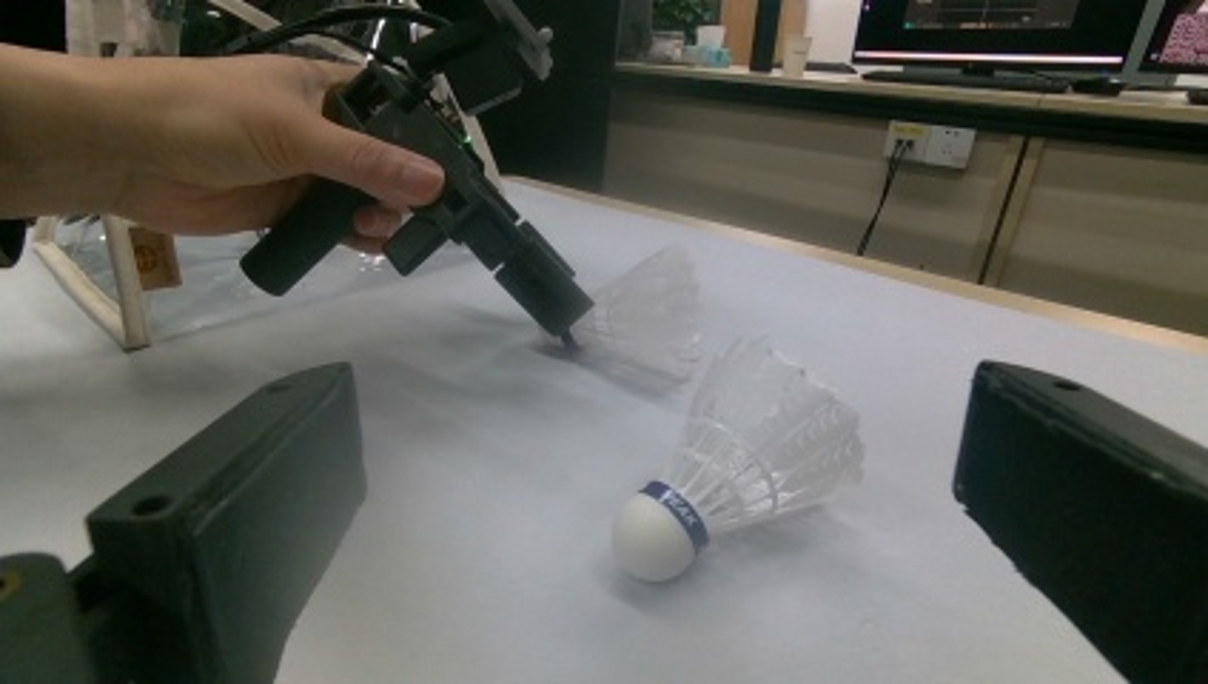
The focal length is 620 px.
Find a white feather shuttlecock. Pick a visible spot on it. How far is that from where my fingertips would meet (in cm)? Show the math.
Where the fingertips would meet: at (651, 377), depth ≈ 11.2 cm
White feather shuttlecock: at (636, 334), depth ≈ 28.6 cm
Forward = object depth - fingertip depth = 28.6 - 11.2 = 17.4 cm
Right of the fingertips ≈ 0.7 cm
Down from the fingertips ≈ -0.9 cm
Distance = sqrt(forward^2 + right^2 + down^2) = sqrt(17.4^2 + 0.7^2 + (-0.9)^2) = 17.4 cm
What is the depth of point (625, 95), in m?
1.67
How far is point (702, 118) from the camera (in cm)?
154.8
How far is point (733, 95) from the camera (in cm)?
148.1
